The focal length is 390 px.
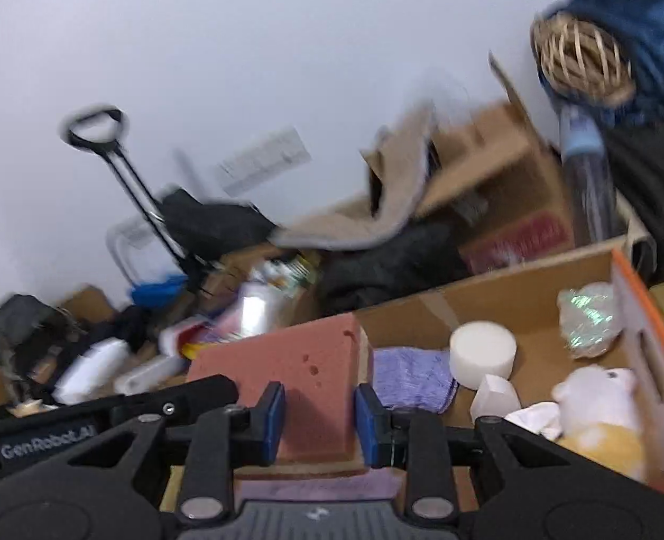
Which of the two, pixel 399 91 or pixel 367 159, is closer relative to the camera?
pixel 367 159

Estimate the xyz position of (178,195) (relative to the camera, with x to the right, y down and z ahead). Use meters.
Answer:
(-0.339, -0.169, 0.822)

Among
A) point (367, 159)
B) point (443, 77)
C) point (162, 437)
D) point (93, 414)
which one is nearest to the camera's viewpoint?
point (162, 437)

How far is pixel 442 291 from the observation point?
356 mm

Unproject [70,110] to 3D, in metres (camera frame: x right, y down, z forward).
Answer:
(-0.790, -0.509, 0.939)

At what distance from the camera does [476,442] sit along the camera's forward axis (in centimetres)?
8.4

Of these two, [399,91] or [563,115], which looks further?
[399,91]

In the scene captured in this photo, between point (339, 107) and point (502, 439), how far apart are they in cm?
86.0

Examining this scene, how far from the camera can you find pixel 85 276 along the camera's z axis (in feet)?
4.12

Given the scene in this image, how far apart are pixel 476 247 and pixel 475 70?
46.4cm

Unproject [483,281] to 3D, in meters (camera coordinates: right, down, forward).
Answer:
(0.137, 0.008, 0.338)

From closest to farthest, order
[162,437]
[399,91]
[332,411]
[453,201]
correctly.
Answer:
[162,437] → [332,411] → [453,201] → [399,91]

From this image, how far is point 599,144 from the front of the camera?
0.41 m

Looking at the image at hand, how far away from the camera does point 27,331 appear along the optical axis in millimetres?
1141

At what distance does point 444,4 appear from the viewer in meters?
0.67

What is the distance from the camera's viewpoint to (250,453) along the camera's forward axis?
9.0cm

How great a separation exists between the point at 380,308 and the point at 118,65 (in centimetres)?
98.8

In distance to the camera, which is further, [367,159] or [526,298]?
[367,159]

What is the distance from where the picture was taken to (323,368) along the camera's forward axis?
153 millimetres

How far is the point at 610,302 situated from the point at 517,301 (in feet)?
0.30

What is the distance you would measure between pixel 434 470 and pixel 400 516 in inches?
0.70

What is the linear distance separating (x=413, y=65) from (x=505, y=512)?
0.86 meters

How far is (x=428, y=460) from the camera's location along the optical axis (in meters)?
0.07
